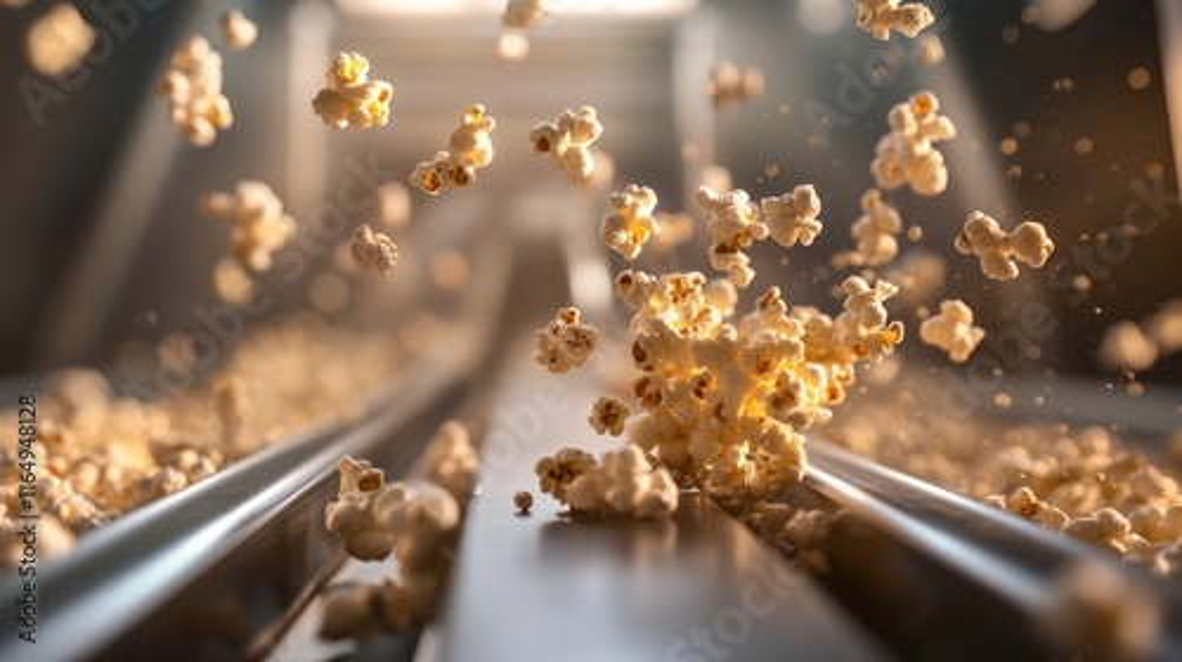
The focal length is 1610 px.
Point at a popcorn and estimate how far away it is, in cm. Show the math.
Location: (608, 483)
Endpoints: (535, 471), (677, 495)
Span in the image = sqrt((677 - 535)**2 + (495 - 471)**2) = 144 px
Real span ~ 4.3 cm
Distance = focal length * real span / span in the image = 1610 * 4.3 / 144 = 48.1 cm
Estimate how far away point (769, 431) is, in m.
0.492
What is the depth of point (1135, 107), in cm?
53.3
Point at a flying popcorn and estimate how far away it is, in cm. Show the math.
Location: (197, 91)
Endpoints: (190, 39), (204, 145)
Span in the image = sqrt((204 - 190)**2 + (145 - 39)**2) = 107 px
Real span ~ 4.2 cm
Distance = focal length * real span / span in the image = 1610 * 4.2 / 107 = 63.2 cm
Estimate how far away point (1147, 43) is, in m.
0.540
